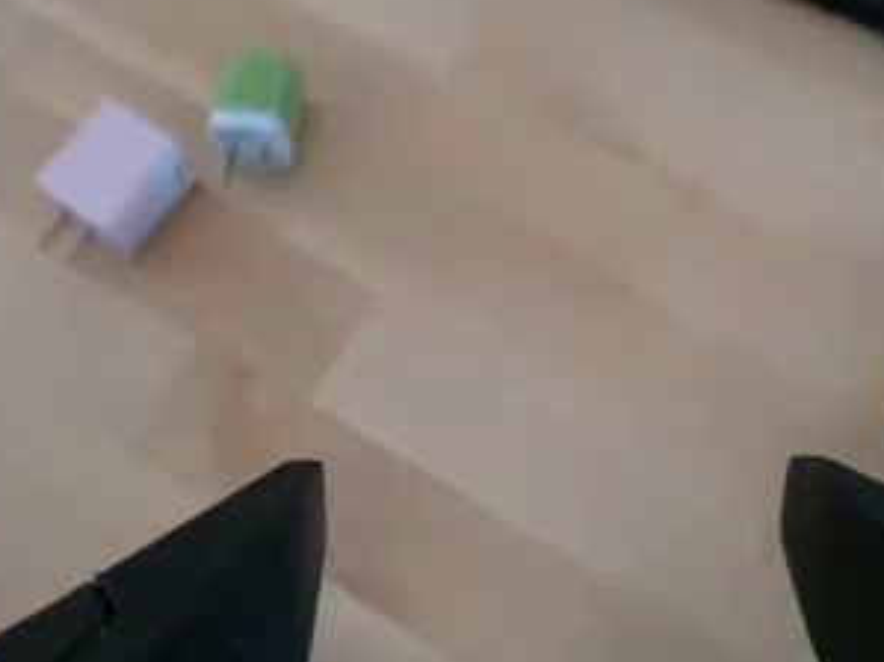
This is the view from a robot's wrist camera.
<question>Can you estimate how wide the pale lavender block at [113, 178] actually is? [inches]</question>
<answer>1.8 inches</answer>
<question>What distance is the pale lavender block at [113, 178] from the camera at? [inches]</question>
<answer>13.8 inches</answer>
